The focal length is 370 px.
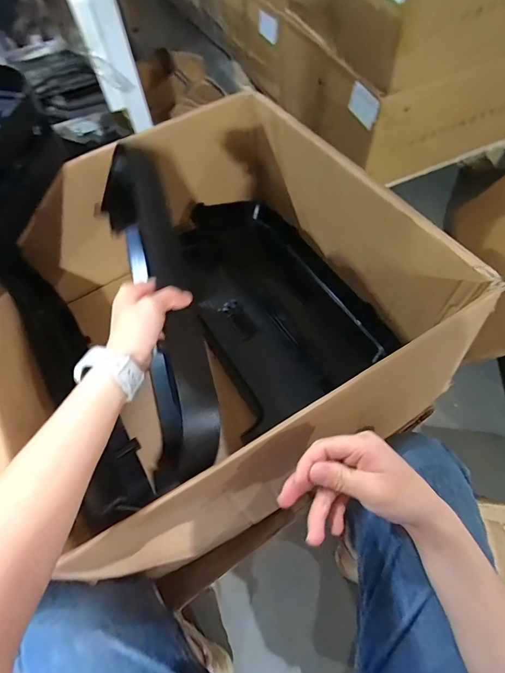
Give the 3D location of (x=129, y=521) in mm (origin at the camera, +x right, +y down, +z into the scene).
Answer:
(-108, 164, 326)

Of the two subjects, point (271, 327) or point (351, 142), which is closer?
point (271, 327)

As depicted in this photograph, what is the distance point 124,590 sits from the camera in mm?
410

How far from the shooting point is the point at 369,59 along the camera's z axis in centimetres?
90.8

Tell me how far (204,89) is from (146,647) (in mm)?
1306

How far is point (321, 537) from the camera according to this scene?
303mm

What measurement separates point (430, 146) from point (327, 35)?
1.506ft

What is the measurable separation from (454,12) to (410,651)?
1.180m

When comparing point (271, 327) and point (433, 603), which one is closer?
point (433, 603)

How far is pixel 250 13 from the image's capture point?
1.278 metres

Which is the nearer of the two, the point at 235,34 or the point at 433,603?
the point at 433,603

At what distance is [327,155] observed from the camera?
0.571 m

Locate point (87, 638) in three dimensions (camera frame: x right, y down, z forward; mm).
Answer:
(-162, 296, 361)

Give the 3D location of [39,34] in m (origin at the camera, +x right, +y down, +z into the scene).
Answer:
(-1.060, -1.502, 1.831)

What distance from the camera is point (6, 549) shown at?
0.759 feet

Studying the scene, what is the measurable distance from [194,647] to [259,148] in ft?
3.045

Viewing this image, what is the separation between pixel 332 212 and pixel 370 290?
5.94 inches

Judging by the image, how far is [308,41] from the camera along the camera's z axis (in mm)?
1007

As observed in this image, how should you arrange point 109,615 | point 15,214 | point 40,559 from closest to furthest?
point 40,559
point 109,615
point 15,214

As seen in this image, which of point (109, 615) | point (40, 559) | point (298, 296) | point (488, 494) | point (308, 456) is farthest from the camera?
point (488, 494)

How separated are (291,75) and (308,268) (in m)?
0.752

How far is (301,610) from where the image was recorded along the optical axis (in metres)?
0.743

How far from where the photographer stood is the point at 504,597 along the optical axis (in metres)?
0.309
